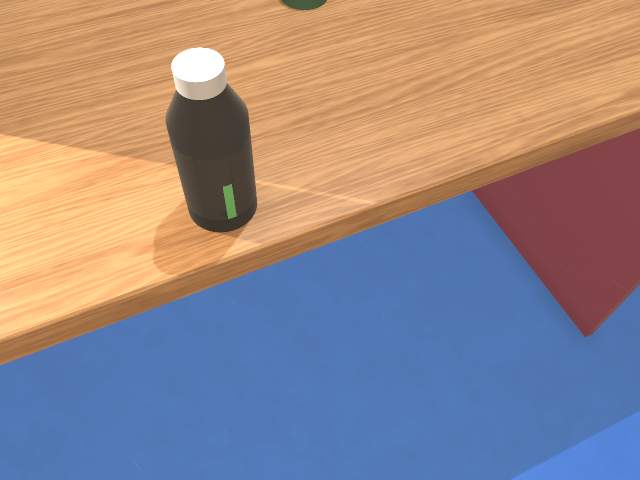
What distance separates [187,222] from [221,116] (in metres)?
0.110

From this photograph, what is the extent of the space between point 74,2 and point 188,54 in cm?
31.6

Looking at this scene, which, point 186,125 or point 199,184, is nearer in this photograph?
point 186,125

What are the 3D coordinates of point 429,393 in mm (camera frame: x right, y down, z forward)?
(200, 280, 1070)

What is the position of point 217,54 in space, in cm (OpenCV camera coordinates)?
(-5.9, -10.7, 33.9)

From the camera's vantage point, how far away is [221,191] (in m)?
0.388

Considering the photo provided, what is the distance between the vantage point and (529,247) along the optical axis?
1.211 metres

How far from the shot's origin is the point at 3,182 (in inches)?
17.58

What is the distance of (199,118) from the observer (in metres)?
0.343

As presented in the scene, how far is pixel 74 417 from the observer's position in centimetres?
102.9

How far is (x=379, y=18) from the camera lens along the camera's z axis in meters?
0.575

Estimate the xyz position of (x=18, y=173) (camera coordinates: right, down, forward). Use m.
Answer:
(-0.232, -0.051, 0.452)

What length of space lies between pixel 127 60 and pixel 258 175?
18.3 centimetres

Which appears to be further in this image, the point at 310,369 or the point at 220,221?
the point at 310,369

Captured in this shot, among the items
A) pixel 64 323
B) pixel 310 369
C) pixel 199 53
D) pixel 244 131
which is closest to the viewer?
pixel 199 53

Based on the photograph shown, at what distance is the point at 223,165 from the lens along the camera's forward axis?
0.369 m

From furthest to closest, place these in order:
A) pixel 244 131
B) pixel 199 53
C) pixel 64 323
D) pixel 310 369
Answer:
1. pixel 310 369
2. pixel 64 323
3. pixel 244 131
4. pixel 199 53

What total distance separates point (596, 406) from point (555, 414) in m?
0.080

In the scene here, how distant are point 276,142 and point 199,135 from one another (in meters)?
0.135

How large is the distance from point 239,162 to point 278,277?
83.4 centimetres

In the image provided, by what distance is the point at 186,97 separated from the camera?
0.336 metres

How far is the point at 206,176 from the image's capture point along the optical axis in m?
0.375
